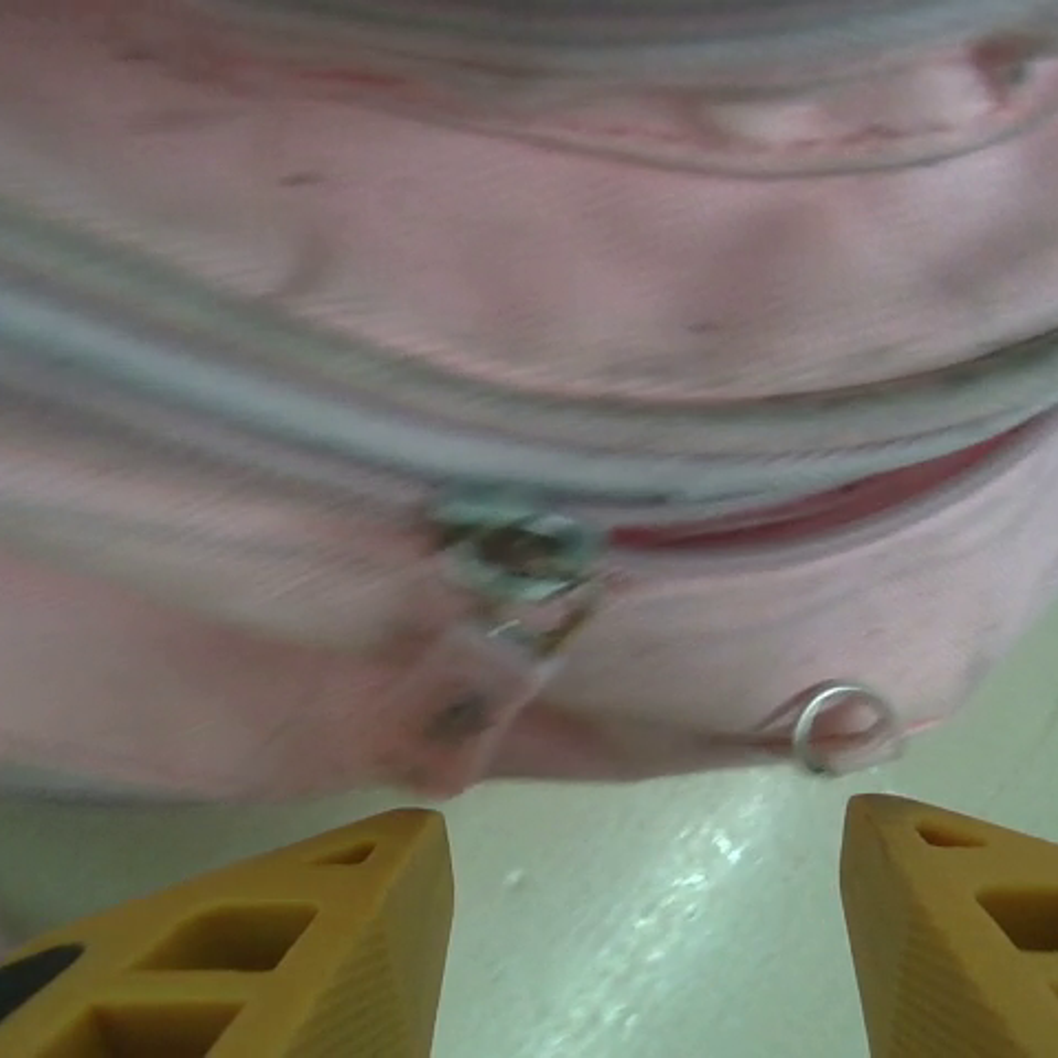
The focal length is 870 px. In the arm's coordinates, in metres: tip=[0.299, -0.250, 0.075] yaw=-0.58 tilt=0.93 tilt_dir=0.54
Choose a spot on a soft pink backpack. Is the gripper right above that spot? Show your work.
Soft pink backpack: at (466, 391)
Where the gripper would land: (458, 844)
Offset right in the image ≈ -0.033 m
Offset up in the image ≈ 0.034 m
Image right, in the arm's axes = (cos(yaw), sin(yaw)) = (cos(-0.58), sin(-0.58)) = (0.836, -0.548)
Image up, in the arm's axes = (-sin(yaw), cos(yaw)) = (0.548, 0.836)
Move = offset right × image right + offset up × image up = -0.033 × (0.836, -0.548) + 0.034 × (0.548, 0.836) = (-0.009, 0.047) m
Target = tip + move = (0.299, -0.250) + (-0.009, 0.047) = (0.290, -0.203) m
Length of the move = √((-0.009)² + 0.047²) = 0.048 m
Lined up (within 0.02 m)? 0.048 ≥ 0.02, so no
